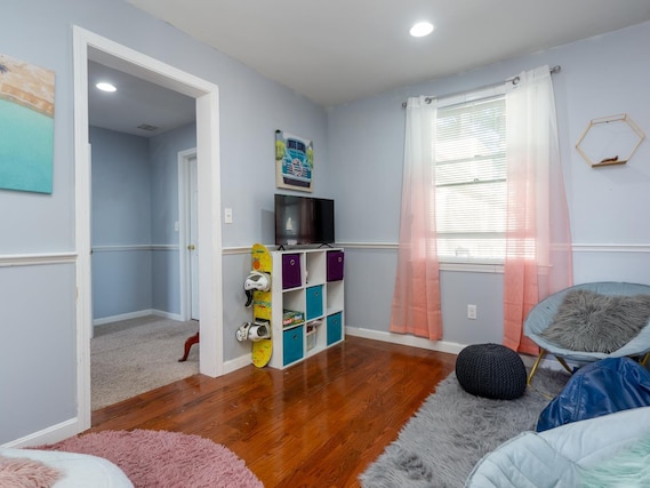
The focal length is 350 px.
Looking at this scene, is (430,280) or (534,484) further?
(430,280)

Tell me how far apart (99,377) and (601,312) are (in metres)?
3.42

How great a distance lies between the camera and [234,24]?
7.46ft

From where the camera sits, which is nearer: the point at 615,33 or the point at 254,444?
the point at 254,444

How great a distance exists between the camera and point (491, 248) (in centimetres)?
292

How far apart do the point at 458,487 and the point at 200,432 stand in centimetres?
127

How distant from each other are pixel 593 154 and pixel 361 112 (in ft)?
6.55

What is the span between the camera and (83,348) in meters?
1.83

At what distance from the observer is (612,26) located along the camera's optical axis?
238 centimetres

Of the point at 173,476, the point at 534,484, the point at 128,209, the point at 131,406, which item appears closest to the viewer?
the point at 534,484

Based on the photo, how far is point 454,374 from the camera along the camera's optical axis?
257 cm

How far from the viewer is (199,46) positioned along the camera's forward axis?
2458 millimetres

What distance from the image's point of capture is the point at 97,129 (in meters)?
4.12

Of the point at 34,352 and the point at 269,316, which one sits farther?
the point at 269,316

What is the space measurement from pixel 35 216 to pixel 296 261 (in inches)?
66.7

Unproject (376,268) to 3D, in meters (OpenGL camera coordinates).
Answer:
(0.52, -0.24, -3.51)

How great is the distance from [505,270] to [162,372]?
9.16ft

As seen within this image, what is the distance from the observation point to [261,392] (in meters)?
2.31

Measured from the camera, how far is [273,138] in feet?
10.2

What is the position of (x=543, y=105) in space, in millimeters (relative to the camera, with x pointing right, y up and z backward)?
(1628, 1032, -2619)

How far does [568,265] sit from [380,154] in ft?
6.01

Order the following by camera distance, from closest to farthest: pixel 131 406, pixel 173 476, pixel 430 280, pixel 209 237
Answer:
pixel 173 476, pixel 131 406, pixel 209 237, pixel 430 280

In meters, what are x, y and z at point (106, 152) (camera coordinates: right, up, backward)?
(-2.67, 1.12, -4.20)
